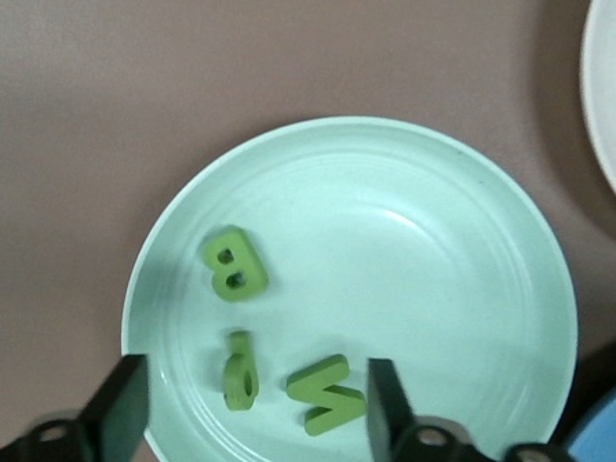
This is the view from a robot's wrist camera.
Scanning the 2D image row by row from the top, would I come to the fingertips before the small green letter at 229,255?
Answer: No
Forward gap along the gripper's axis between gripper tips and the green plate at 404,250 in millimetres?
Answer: 86
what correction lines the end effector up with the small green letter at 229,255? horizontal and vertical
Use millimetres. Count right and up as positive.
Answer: (-18, 27)
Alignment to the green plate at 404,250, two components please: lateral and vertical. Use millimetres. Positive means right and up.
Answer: (63, 28)
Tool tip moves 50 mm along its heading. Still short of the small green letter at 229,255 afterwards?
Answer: Yes
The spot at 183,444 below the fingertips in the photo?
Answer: Yes
